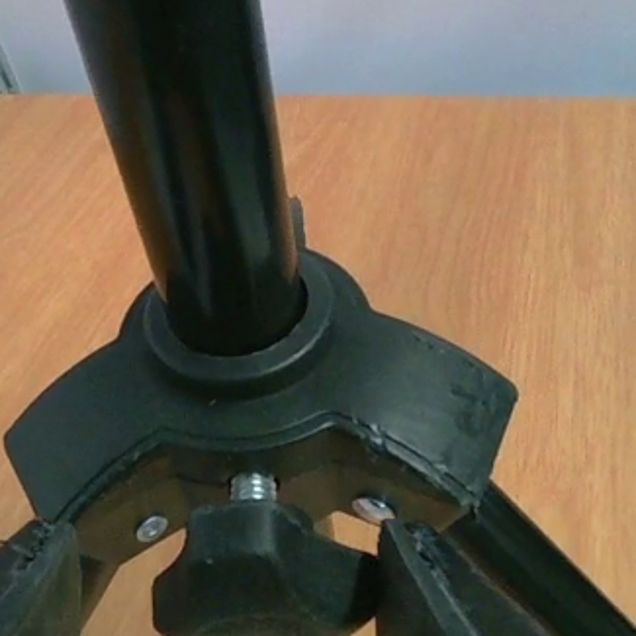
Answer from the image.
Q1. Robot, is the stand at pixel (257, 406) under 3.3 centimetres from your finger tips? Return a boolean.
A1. True

